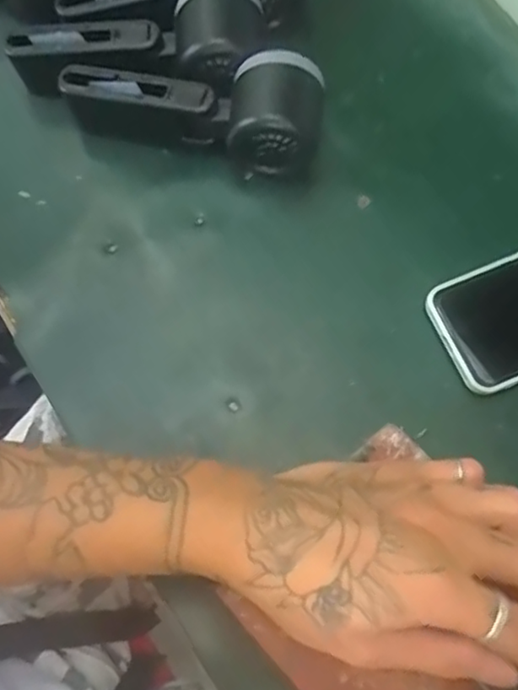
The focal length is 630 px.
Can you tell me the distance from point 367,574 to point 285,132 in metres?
0.261

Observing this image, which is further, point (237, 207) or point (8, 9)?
point (8, 9)

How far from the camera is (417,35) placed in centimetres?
46.8

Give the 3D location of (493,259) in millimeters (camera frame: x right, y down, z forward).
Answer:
(148, -54, 403)

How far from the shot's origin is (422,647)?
265mm

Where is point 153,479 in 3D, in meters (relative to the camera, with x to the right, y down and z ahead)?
(-0.049, 0.063, 0.288)

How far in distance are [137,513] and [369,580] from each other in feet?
0.343

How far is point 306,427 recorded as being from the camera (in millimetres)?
384

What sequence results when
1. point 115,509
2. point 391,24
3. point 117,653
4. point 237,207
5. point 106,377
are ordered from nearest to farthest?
point 115,509 < point 106,377 < point 237,207 < point 391,24 < point 117,653

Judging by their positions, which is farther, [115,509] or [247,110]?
[247,110]

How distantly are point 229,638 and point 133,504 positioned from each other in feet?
0.374

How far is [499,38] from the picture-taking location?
0.459 m

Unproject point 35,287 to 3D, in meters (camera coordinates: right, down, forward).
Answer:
(-0.141, -0.036, 0.396)

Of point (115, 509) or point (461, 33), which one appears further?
point (461, 33)

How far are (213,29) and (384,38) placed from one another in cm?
13.9

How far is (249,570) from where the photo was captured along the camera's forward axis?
0.273 m

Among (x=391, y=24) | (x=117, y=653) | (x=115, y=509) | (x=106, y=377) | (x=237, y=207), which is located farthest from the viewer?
(x=117, y=653)

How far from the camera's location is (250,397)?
1.269 ft

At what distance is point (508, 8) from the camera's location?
1.528 feet

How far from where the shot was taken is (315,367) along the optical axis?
39.1 centimetres

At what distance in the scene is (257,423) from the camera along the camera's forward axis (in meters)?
0.384

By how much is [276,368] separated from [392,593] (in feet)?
0.554

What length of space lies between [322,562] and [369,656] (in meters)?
0.048
